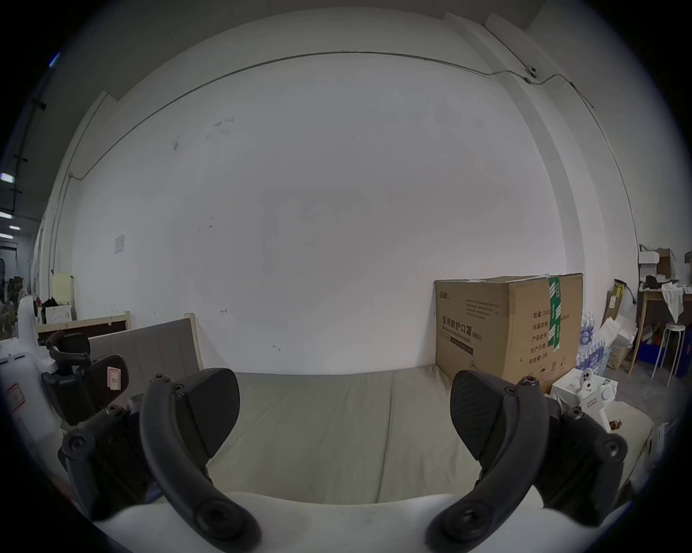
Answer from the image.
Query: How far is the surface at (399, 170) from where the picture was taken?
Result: 1.089m
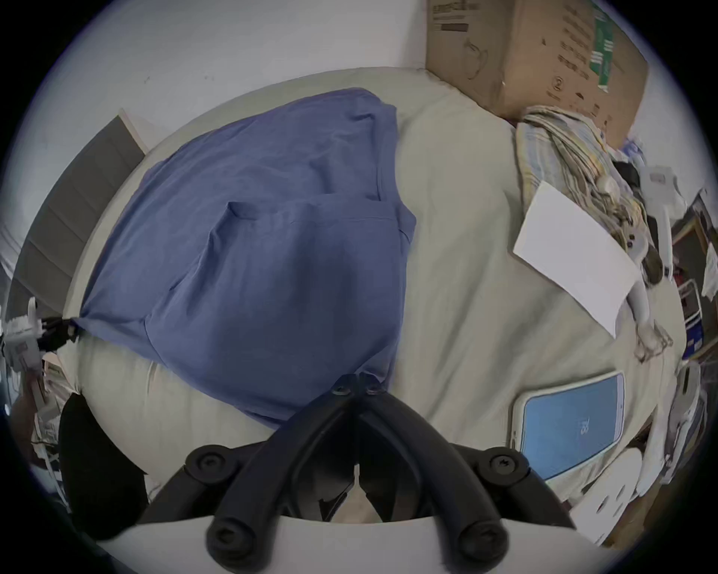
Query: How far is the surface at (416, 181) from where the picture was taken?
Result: 0.188m
